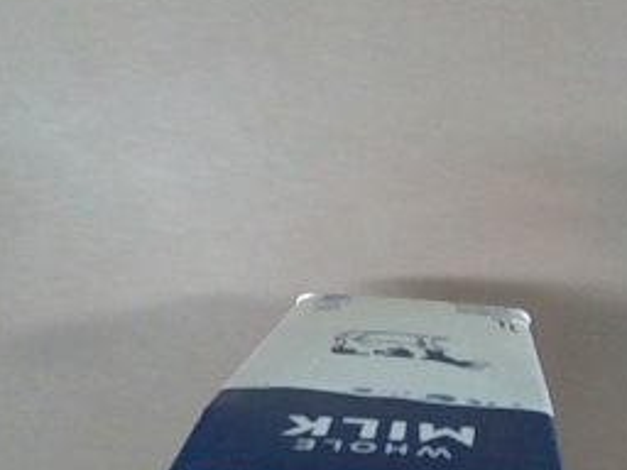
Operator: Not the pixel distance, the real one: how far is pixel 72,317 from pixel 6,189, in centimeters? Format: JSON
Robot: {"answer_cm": 5.5}
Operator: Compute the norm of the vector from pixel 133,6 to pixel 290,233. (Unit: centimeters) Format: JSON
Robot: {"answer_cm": 10.2}
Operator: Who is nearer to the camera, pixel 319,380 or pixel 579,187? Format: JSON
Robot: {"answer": "pixel 319,380"}
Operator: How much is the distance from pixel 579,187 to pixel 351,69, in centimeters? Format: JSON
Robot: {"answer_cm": 9.9}
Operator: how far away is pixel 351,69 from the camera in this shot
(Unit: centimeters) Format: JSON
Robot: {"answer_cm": 37.6}
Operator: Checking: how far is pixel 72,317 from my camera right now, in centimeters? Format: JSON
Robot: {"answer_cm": 39.2}
